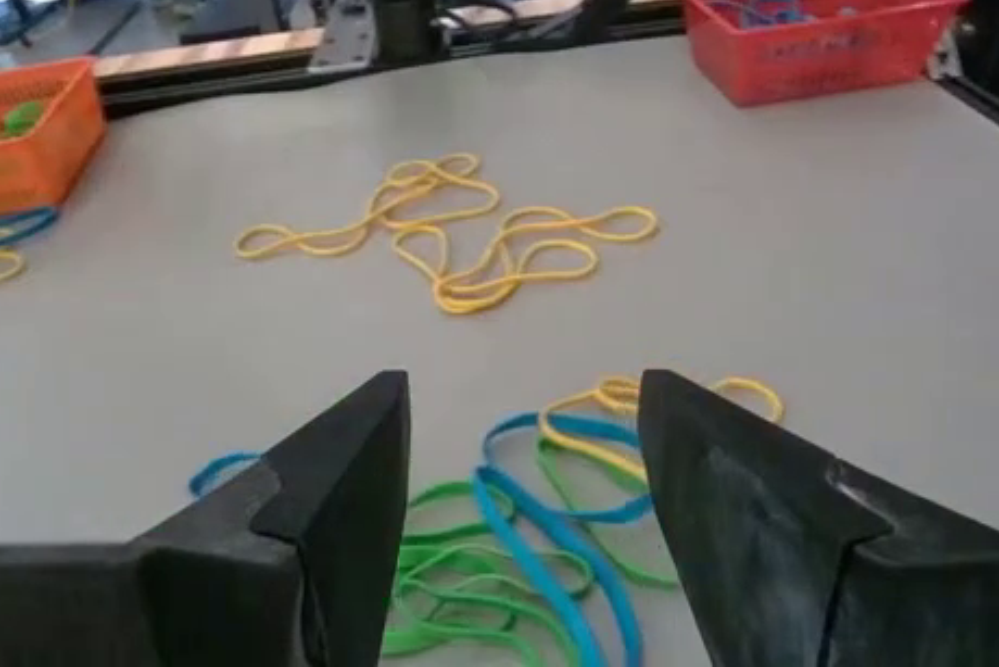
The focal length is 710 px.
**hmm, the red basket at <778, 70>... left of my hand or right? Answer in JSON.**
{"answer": "right"}

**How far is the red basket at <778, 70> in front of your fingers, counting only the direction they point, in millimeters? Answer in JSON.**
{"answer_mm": 378}

